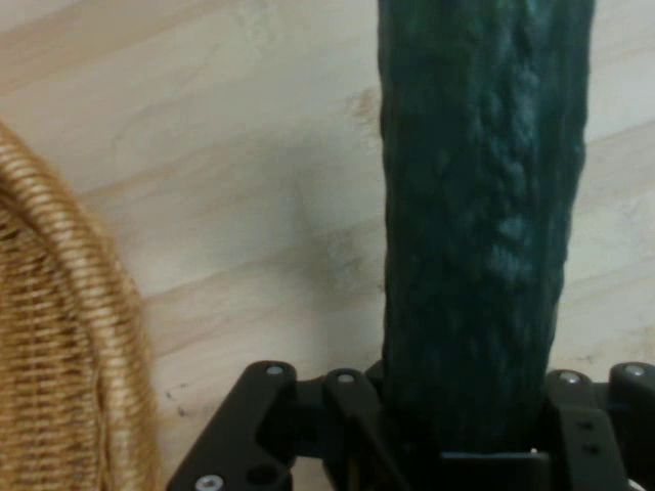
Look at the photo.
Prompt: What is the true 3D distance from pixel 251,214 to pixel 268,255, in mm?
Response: Around 18 mm, point to point.

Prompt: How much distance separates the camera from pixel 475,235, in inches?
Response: I'd say 4.1 in.

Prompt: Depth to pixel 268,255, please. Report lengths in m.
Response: 0.244 m from the camera.

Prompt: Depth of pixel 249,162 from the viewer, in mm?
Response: 243 mm, roughly.

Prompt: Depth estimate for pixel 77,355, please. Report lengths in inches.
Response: The camera is 9.4 in from pixel 77,355.

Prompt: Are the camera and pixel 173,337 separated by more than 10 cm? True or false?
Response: True.

